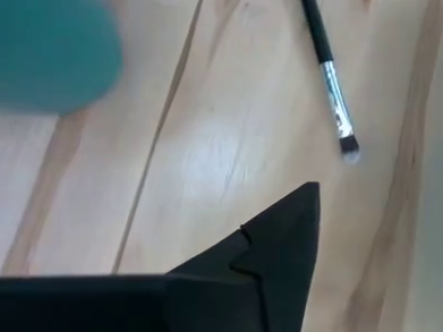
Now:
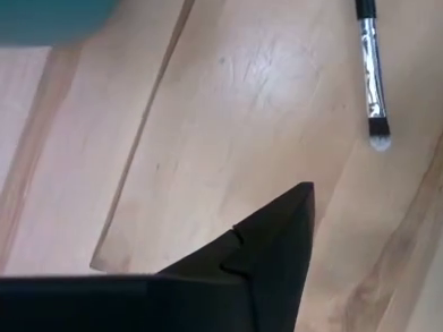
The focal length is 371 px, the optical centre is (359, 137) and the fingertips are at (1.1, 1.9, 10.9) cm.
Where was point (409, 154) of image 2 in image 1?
[377, 164]
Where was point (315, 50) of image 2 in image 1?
[288, 92]
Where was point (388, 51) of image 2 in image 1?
[346, 87]
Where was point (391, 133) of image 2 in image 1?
[360, 147]
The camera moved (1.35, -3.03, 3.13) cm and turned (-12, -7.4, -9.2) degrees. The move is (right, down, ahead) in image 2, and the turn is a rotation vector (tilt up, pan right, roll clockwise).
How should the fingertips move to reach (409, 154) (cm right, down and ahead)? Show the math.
In image 1: (377, 164)
Lens distortion: small
Without the rotation = (377, 164) rotated by (12, 7.4, 9.2) degrees = (427, 93)
Shift in y = 93 - 154 = -61 px
Pixels from centre = 93 - 137 = -44 px
Depth = (focal length * move down - pixels from centre * move ahead) / shift = (371 * (-3.03) - (-44) * 3.13) / (-61) = (-1124.13 - (-137.72)) / (-61) = -986.41 / (-61) = 16.2 cm
Right of the camera = (x - centre x) * depth / focal length = (409 - 359) * 16.2 / 371 = 2.2 cm
Down from the camera = (y - centre y) * depth / focal length = (154 - 137) * 16.2 / 371 = 0.7 cm
Offset = (right, down, depth) - fingertips = (2.2, 0.7, 16.2) - (1.1, 1.9, 10.9) = (1.1, -1.2, 5.3) cm
Between the fingers? no
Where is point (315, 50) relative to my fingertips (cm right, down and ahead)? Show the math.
In image 1: (288, 92)
Lens distortion: small
Without the rotation = (288, 92) rotated by (12, 7.4, 9.2) degrees = (349, 4)
Shift in y = 4 - 50 = -46 px
Pixels from centre = 4 - 137 = -133 px
Depth = (focal length * move down - pixels from centre * move ahead) / shift = (371 * (-3.03) - (-133) * 3.13) / (-46) = (-1124.13 - (-416.29)) / (-46) = -707.84 / (-46) = 15.4 cm
Right of the camera = (x - centre x) * depth / focal length = (315 - 359) * 15.4 / 371 = -1.8 cm
Down from the camera = (y - centre y) * depth / focal length = (50 - 137) * 15.4 / 371 = -3.6 cm
Offset = (right, down, depth) - fingertips = (-1.8, -3.6, 15.4) - (1.1, 1.9, 10.9) = (-2.9, -5.5, 4.5) cm
Between the fingers? no
